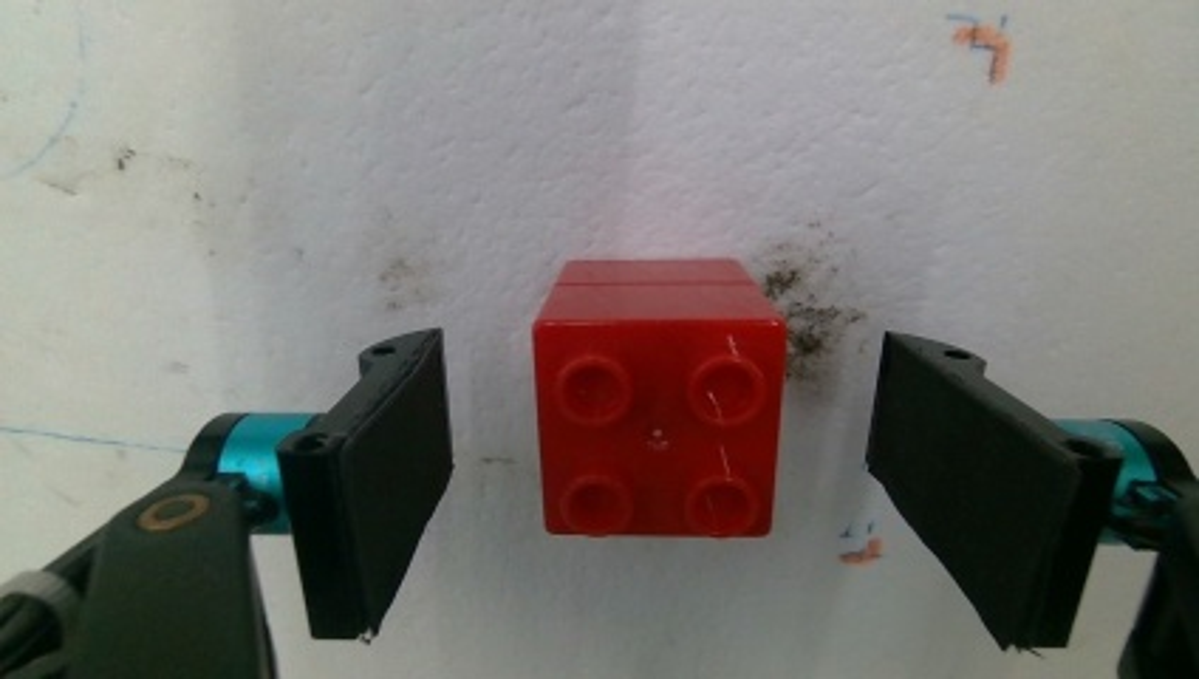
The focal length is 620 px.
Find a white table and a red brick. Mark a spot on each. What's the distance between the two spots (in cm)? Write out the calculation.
White table: pixel (637, 140), depth ≈ 10.4 cm
Red brick: pixel (657, 425), depth ≈ 7.6 cm
Difference in the image plane ≈ 4.4 cm
Depth difference = 10.4 - 7.6 = 2.8 cm
Distance = √(difference in the image plane² + depth difference²) = √(4.4² + 2.8²) = 5.2 cm
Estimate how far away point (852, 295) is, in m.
0.110
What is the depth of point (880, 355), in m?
0.113
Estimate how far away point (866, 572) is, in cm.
12.8
